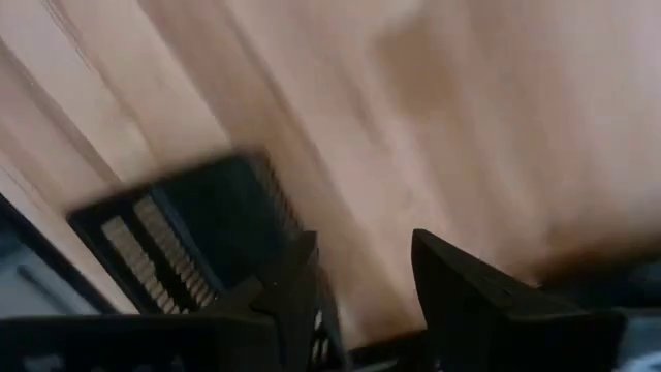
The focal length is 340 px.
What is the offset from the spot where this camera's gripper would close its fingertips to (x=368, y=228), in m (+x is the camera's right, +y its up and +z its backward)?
(0.010, -0.009, -0.113)

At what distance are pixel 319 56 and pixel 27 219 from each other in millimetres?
258

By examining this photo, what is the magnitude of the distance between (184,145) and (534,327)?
0.695 feet

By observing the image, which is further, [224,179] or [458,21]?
[224,179]

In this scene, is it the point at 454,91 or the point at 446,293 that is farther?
the point at 454,91

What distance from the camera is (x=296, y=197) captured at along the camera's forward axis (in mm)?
218

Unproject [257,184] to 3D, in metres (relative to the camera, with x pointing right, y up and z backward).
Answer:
(-0.051, 0.002, -0.213)

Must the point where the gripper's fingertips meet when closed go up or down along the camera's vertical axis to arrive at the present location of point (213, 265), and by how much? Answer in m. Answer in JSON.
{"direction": "down", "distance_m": 0.038}

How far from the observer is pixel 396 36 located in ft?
0.567

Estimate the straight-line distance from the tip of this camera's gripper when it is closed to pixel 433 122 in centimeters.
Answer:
10.6

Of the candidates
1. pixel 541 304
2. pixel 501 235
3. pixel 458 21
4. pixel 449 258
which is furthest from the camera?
pixel 501 235

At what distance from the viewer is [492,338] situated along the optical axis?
0.201ft

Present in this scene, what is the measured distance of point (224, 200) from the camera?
0.221 m

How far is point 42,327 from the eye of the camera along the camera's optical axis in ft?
0.114

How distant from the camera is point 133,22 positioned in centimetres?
18.5

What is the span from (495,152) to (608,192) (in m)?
0.071

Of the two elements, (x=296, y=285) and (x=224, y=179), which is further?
(x=224, y=179)

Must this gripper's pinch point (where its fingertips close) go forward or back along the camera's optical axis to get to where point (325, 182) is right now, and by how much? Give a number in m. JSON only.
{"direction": "forward", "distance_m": 0.102}

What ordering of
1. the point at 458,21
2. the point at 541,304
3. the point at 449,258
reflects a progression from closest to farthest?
the point at 541,304
the point at 449,258
the point at 458,21

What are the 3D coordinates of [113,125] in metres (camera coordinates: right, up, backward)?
(-0.144, 0.040, -0.213)

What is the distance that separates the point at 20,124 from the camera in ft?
0.725

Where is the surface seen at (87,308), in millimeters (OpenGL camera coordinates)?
(-216, -104, -287)

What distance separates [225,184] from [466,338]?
179 mm

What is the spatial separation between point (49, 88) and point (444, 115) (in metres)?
0.242

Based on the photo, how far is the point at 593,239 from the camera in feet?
0.672

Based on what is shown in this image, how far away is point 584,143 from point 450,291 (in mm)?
159

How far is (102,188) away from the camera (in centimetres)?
23.4
